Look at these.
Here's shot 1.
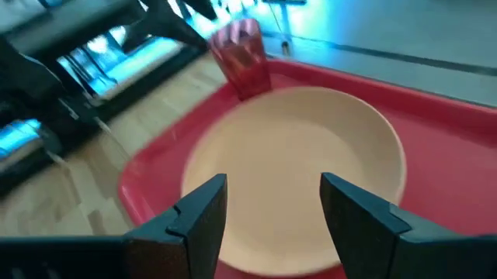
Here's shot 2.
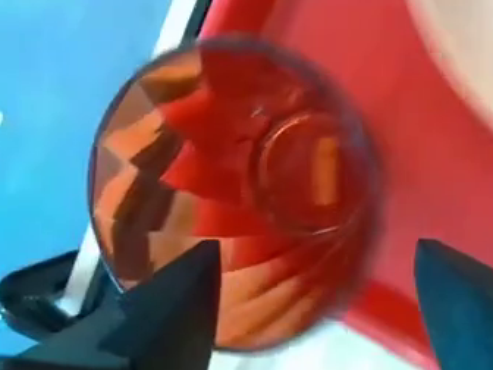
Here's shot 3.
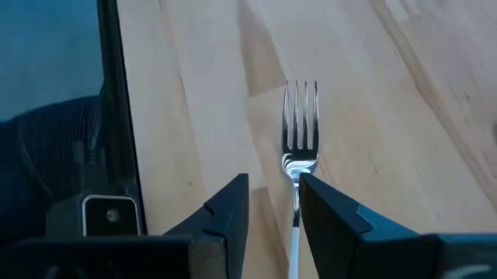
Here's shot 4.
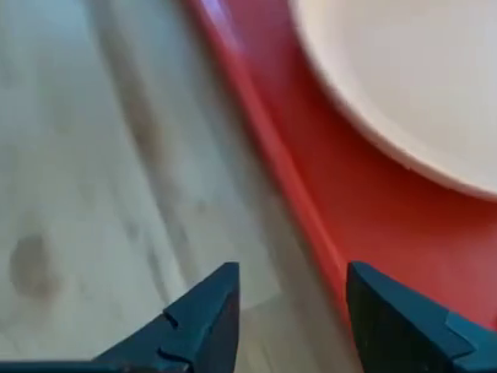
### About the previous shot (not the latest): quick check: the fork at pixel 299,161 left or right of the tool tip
right

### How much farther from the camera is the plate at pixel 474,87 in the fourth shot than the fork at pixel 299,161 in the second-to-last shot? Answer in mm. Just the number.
83

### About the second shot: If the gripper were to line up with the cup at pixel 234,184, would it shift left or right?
left

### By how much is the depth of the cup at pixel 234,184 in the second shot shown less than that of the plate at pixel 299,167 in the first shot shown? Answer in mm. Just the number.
179

